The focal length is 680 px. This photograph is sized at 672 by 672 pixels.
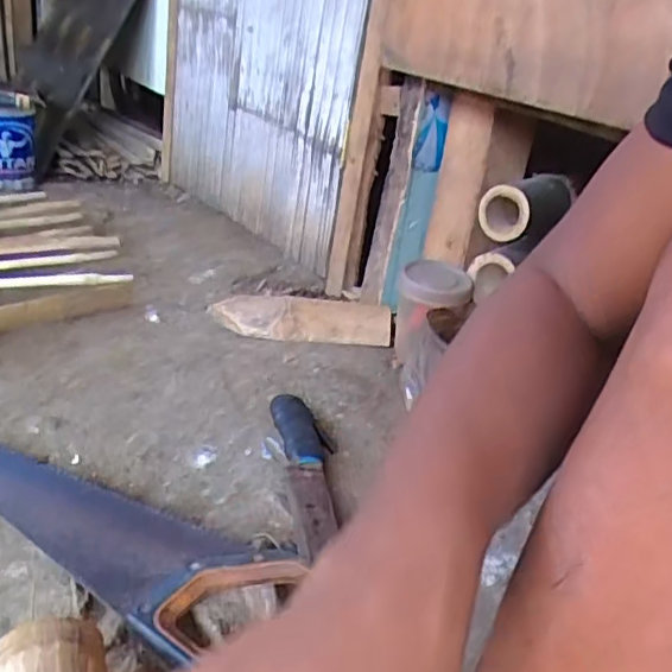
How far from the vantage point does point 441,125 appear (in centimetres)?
107.5

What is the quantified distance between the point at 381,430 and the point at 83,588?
432mm

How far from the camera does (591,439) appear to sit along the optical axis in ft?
0.769

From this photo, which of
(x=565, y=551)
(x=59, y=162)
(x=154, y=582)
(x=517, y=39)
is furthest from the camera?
(x=59, y=162)

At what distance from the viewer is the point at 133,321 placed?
3.564 ft

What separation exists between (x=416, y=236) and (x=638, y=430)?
0.948 meters

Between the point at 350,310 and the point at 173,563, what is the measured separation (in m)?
0.563

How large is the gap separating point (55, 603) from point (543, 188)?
0.827 metres

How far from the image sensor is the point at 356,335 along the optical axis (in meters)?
1.075

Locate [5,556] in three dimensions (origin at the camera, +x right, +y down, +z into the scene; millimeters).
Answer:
(-304, 203, 625)

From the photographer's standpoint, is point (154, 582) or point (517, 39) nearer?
point (154, 582)

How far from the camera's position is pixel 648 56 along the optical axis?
694mm

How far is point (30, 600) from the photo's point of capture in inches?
23.19

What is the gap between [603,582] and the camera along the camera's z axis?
22.6 centimetres

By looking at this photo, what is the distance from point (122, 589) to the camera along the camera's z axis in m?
0.581

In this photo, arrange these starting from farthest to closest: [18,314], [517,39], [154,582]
[18,314], [517,39], [154,582]

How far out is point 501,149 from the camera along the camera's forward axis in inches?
40.88

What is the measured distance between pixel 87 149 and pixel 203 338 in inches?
42.30

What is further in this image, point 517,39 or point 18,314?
point 18,314

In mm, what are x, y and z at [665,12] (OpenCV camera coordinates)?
(323, -318, 666)

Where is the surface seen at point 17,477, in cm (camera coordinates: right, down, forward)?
(-32.7, 14.5, 69.6)

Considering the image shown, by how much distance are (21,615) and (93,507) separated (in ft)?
0.369

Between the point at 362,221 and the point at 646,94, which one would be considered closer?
the point at 646,94
